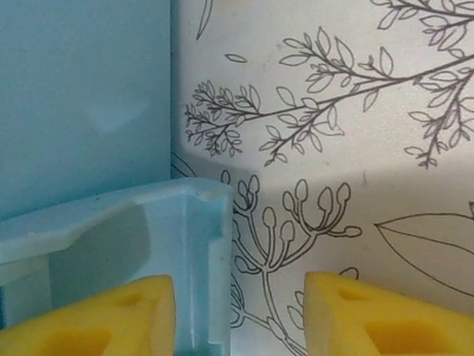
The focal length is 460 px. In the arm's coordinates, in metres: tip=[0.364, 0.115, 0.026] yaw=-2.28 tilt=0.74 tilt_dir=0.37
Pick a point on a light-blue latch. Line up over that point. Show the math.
Light-blue latch: at (189, 240)
Where the gripper would land: (276, 272)
Gap right in the picture ≈ -0.014 m
Gap up in the picture ≈ 0.007 m
Picture right, in the arm's axes = (cos(yaw), sin(yaw)) = (cos(-2.28), sin(-2.28)) = (-0.651, -0.759)
Picture up, in the arm's axes = (-sin(yaw), cos(yaw)) = (0.759, -0.651)
Move = gap right × picture right + gap up × picture up = -0.014 × (-0.651, -0.759) + 0.007 × (0.759, -0.651) = (0.014, 0.006) m
New position = tip + move = (0.364, 0.115) + (0.014, 0.006) = (0.378, 0.121) m
Distance to move = √(0.014² + 0.006²) = 0.015 m
Lined up before the move (within 0.02 m)? 0.015 < 0.02, so yes
